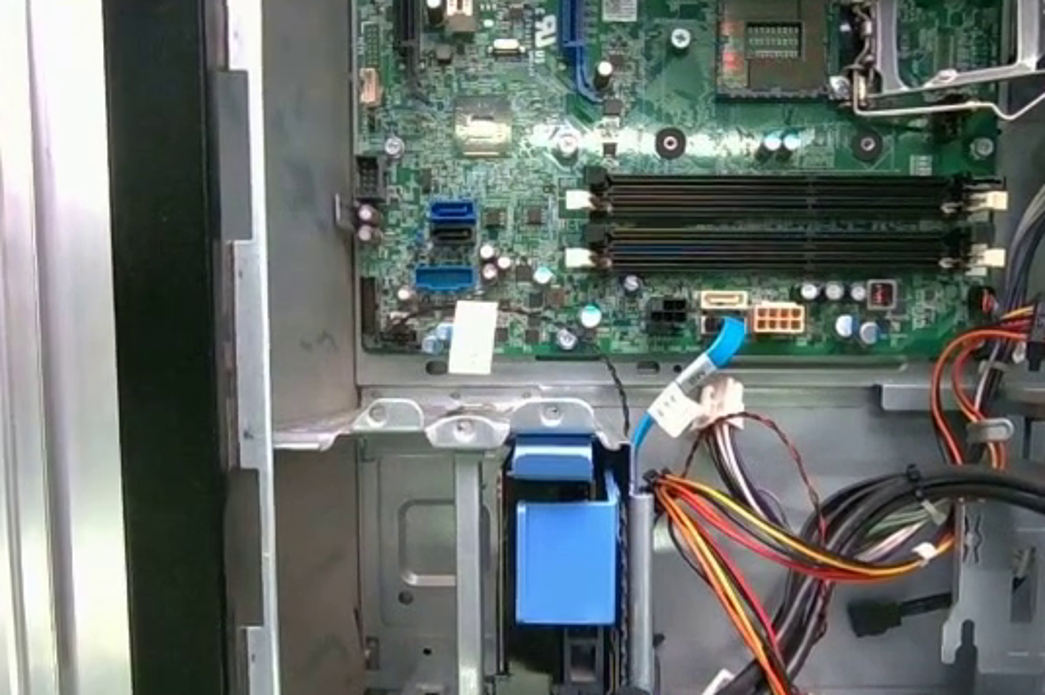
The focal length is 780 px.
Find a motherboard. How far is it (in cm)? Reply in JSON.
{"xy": [713, 139], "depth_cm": 29.1}
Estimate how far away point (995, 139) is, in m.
0.289
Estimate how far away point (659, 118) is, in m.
0.290
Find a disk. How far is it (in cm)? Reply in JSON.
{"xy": [567, 555], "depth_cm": 16.2}
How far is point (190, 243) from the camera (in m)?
0.142
